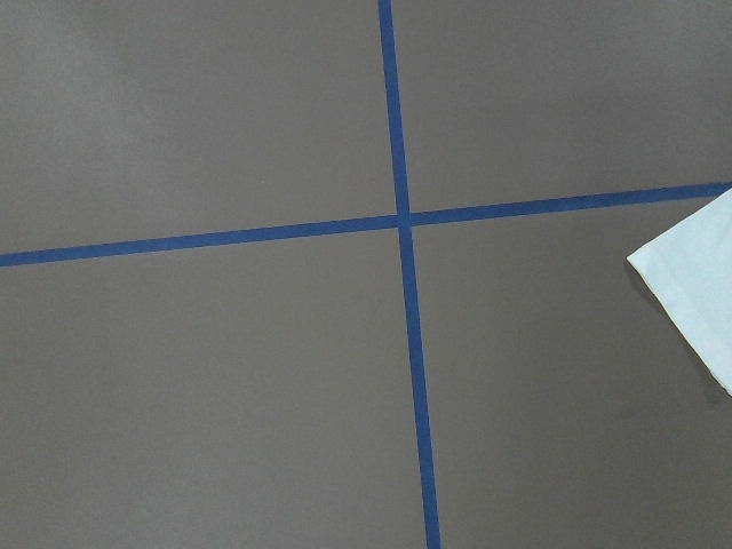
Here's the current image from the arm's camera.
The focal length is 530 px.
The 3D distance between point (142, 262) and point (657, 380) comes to 40 centimeters.
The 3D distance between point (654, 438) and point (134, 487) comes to 39 centimeters.
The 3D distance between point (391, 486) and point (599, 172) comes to 28 centimeters.
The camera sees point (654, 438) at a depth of 38 centimeters.
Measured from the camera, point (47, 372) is 42 centimeters away.
